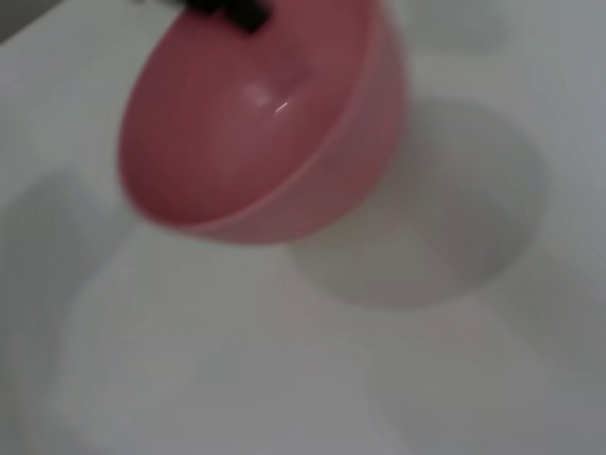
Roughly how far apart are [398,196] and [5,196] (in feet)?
1.06

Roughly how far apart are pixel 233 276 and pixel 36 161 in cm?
23.2

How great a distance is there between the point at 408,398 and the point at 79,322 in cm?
22.2

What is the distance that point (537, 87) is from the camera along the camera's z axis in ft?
1.20

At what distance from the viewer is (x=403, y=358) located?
0.986 feet

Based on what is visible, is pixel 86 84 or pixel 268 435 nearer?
pixel 268 435

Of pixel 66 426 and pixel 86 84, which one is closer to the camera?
pixel 66 426

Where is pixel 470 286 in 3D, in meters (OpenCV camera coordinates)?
(0.087, 0.031, 0.310)

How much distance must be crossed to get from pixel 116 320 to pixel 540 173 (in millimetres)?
275

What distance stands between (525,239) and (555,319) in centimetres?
4.8

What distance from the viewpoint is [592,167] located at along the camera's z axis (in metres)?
0.33

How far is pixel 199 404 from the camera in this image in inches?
12.79

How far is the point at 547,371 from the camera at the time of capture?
0.909ft

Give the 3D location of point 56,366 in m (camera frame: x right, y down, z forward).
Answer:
(-0.161, 0.087, 0.367)

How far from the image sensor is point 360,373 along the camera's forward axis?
0.30m

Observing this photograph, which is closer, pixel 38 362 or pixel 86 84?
pixel 38 362

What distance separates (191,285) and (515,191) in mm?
206

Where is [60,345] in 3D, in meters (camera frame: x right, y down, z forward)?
(-0.162, 0.076, 0.375)

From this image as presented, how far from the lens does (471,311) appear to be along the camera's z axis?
30.3 centimetres

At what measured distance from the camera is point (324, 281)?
0.34m

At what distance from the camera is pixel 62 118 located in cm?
50.2
